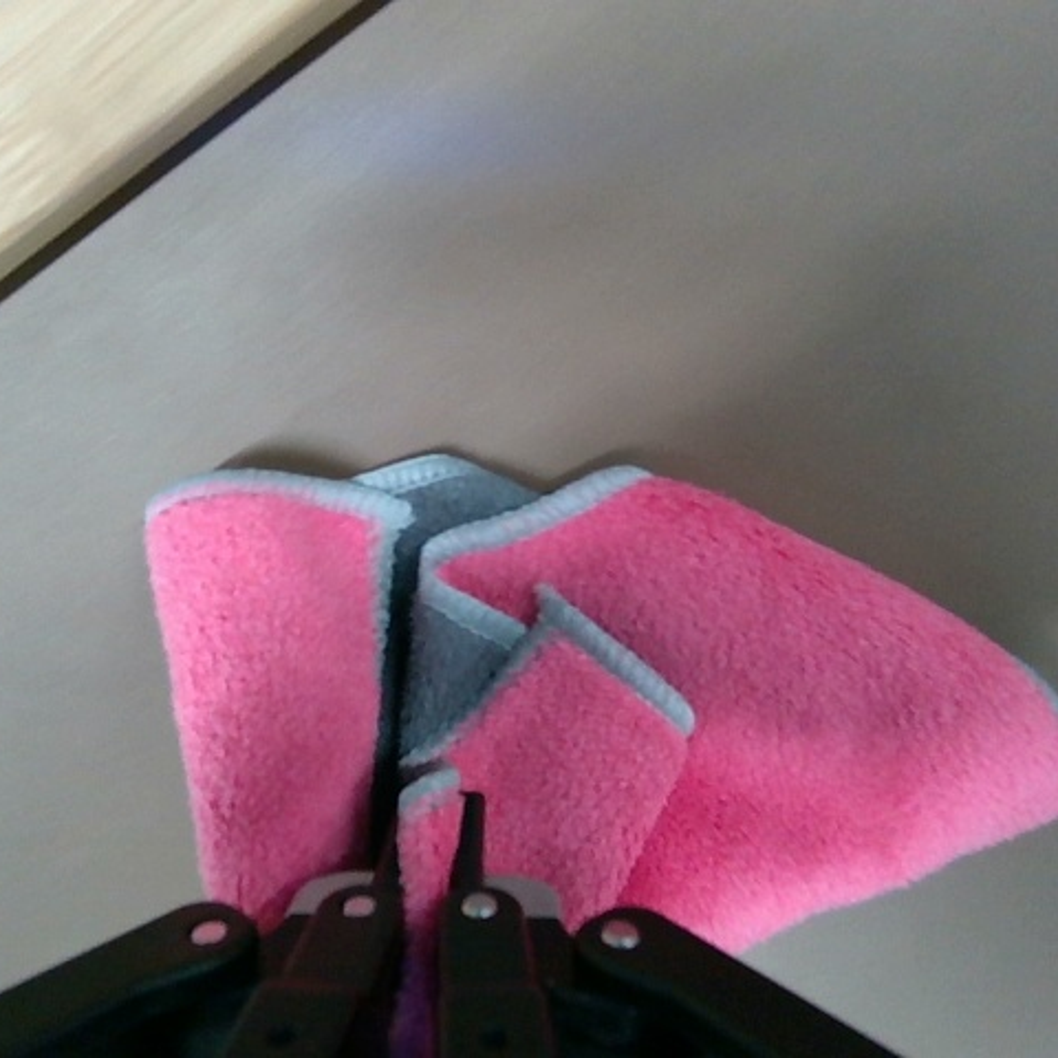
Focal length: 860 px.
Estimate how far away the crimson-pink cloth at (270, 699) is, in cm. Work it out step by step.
Physical size ≈ 3.8 cm
Edge pixels: (172, 687), (377, 714)
Apparent size = √((377 - 172)² + (714 - 687)²) = 207 px
Depth = focal length · physical size / apparent size = 860 · 3.8 / 207 = 15.8 cm
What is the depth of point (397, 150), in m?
0.16
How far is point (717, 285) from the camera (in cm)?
16.7
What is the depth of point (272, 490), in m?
0.17
